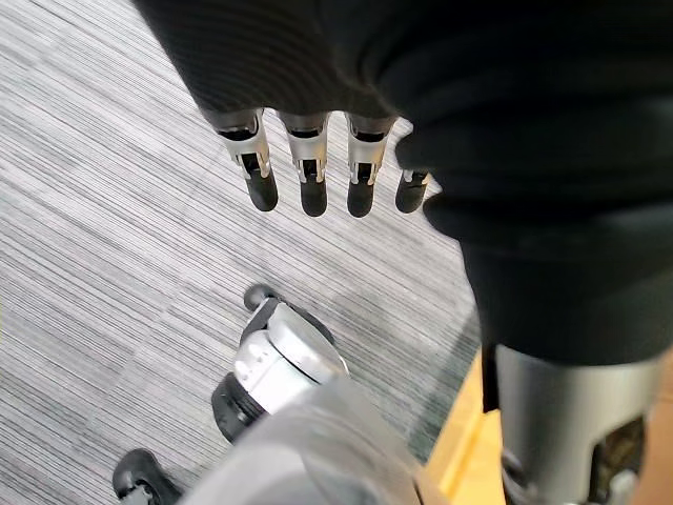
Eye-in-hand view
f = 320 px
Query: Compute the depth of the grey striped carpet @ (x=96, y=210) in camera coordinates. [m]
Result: Roughly 0.564 m from the viewpoint.
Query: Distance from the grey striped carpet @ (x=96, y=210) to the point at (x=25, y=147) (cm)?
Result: 17.7 cm
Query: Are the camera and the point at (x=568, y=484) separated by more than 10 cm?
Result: No.
